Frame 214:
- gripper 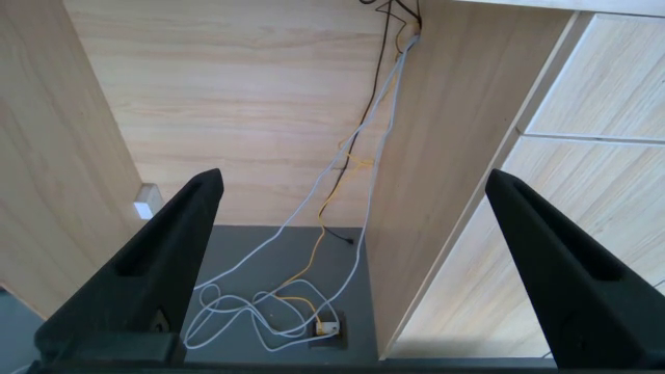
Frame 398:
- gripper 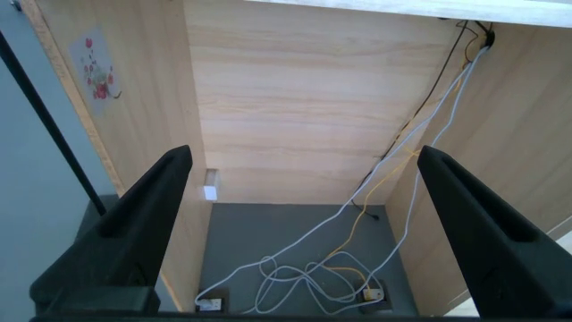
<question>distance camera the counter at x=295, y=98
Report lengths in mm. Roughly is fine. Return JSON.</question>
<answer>{"value_mm": 856}</answer>
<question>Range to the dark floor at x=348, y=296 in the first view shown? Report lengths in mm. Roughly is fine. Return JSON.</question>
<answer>{"value_mm": 1082}</answer>
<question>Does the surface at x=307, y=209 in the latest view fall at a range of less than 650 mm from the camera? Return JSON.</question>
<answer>{"value": false}</answer>
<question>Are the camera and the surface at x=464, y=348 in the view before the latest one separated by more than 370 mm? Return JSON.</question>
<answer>{"value": true}</answer>
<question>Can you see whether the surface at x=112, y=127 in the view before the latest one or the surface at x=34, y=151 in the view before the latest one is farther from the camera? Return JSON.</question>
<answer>{"value": "surface at x=112, y=127 in the view before the latest one"}</answer>
